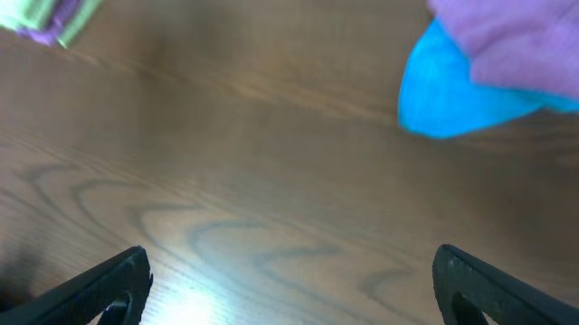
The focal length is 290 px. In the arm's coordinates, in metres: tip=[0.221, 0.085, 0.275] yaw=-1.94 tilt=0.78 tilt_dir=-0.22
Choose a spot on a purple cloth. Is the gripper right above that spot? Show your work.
Purple cloth: pixel (516, 35)
Spot straight below the gripper: (320, 265)
Offset right in the picture ≈ 0.257 m
Offset up in the picture ≈ 0.278 m
Picture right, in the arm's axes = (cos(yaw), sin(yaw)) = (cos(-1.94), sin(-1.94)) = (-0.361, -0.933)
Picture up, in the arm's axes = (-sin(yaw), cos(yaw)) = (0.933, -0.361)
Move = offset right × picture right + offset up × picture up = 0.257 × (-0.361, -0.933) + 0.278 × (0.933, -0.361) = (0.167, -0.340) m
Goal = tip + move = (0.221, 0.085) + (0.167, -0.340) = (0.388, -0.255) m
Length of the move = √(0.167² + (-0.340)²) = 0.379 m
Lined up (within 0.02 m)? 0.379 ≥ 0.02, so no
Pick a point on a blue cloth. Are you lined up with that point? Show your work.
Blue cloth: pixel (449, 107)
Spot straight below the gripper: (320, 265)
Offset right in the picture ≈ 0.180 m
Offset up in the picture ≈ 0.204 m
Picture right, in the arm's axes = (cos(yaw), sin(yaw)) = (cos(-1.94), sin(-1.94)) = (-0.361, -0.933)
Picture up, in the arm's axes = (-sin(yaw), cos(yaw)) = (0.933, -0.361)
Move = offset right × picture right + offset up × picture up = 0.180 × (-0.361, -0.933) + 0.204 × (0.933, -0.361) = (0.125, -0.242) m
Goal = tip + move = (0.221, 0.085) + (0.125, -0.242) = (0.346, -0.157) m
Length of the move = √(0.125² + (-0.242)²) = 0.272 m
Lined up (within 0.02 m)? 0.272 ≥ 0.02, so no
